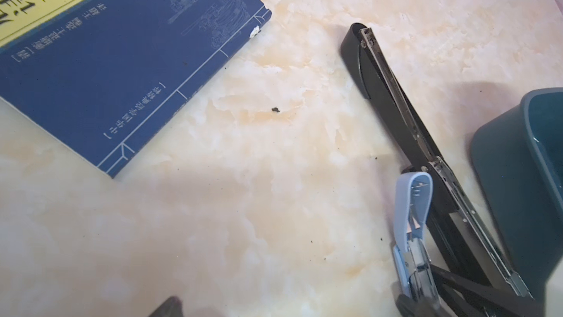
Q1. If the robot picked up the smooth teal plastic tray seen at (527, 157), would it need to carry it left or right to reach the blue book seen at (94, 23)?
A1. Left.

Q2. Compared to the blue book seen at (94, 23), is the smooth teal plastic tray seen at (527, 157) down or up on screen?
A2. Down.

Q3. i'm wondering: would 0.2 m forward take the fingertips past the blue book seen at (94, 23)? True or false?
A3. True.

